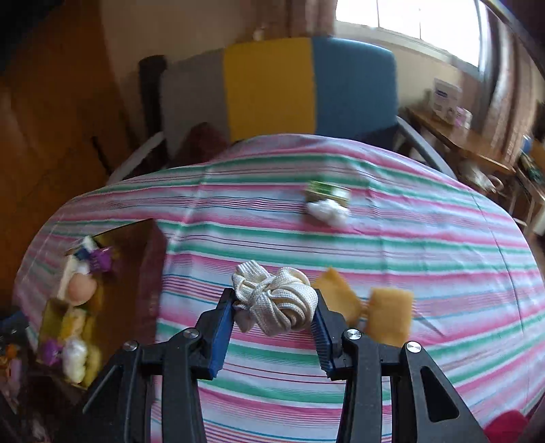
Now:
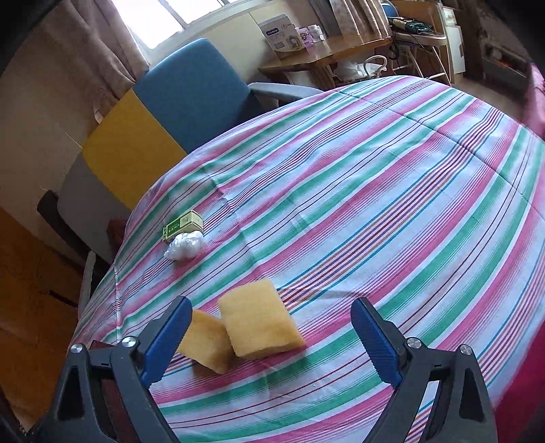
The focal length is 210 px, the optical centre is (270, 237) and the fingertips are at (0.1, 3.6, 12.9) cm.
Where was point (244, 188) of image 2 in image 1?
[390, 207]
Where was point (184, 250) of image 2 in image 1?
[331, 216]
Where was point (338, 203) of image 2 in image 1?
[447, 271]
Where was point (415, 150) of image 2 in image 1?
[493, 274]
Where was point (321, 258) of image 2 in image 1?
[427, 297]
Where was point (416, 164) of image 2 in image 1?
[490, 282]
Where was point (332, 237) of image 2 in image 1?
[438, 289]
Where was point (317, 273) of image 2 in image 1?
[422, 304]
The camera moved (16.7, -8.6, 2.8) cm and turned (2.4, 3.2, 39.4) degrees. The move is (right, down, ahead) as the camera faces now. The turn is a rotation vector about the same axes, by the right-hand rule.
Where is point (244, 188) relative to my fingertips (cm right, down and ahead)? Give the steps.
Match in image 1: (390, 207)
Lens distortion: too large to triangulate
Depth by eye ≈ 33.4 cm
Right of the camera ≈ -4.3 cm
Down from the camera ≈ -8.1 cm
Offset = (right, down, depth) - fingertips = (-4.3, -8.1, 33.4) - (0.1, 3.6, 12.9) = (-4.4, -11.7, 20.5) cm
Would closing now pinch that exact spot? no
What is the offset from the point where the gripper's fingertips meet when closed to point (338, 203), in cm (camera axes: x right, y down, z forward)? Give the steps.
Match in image 1: (447, 271)
Lens distortion: too large to triangulate
Depth by eye ≈ 23.6 cm
Right of the camera ≈ 8.0 cm
Down from the camera ≈ -4.0 cm
Offset = (right, down, depth) - fingertips = (8.0, -4.0, 23.6) - (0.1, 3.6, 12.9) = (7.9, -7.6, 10.7) cm
Would closing now pinch that exact spot? no
